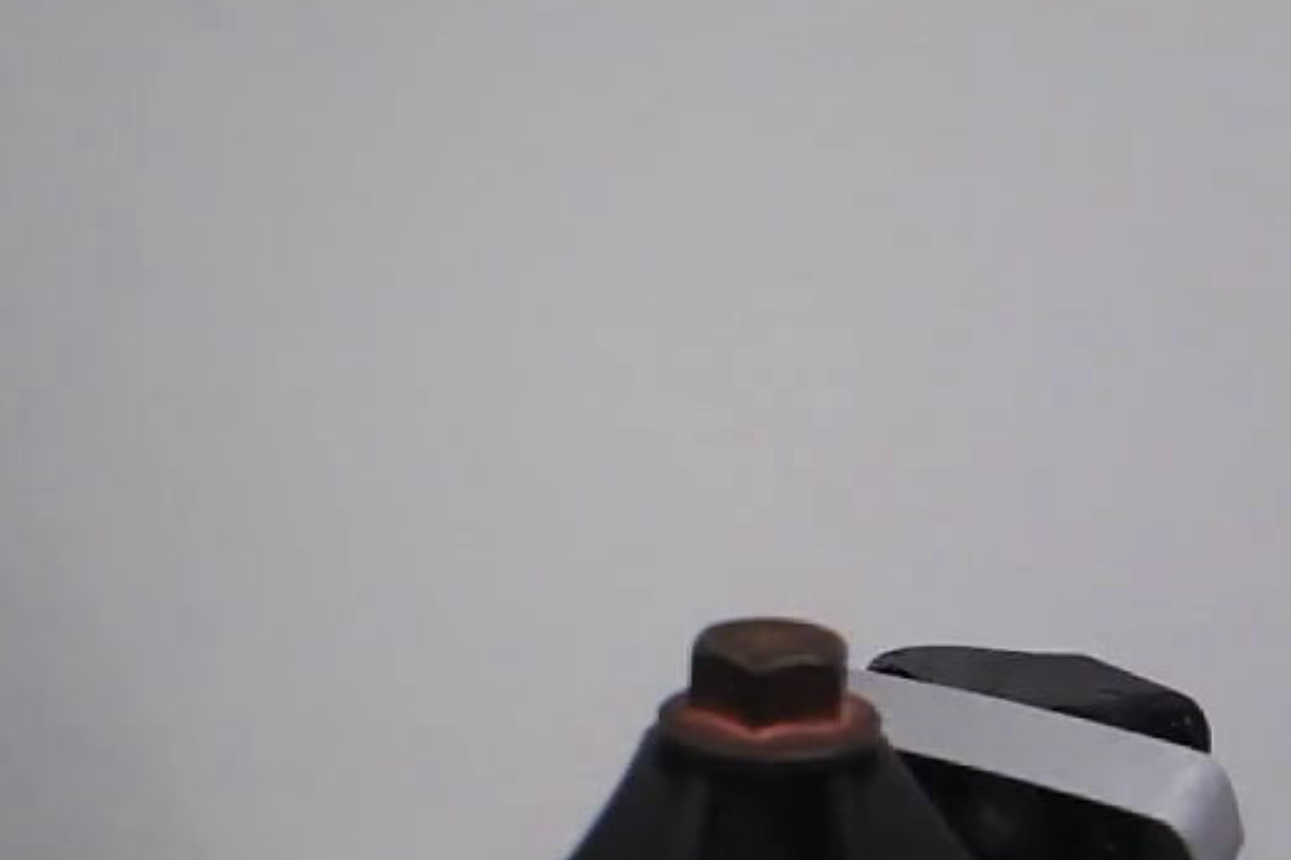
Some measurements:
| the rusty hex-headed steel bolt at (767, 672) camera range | 10 cm. |
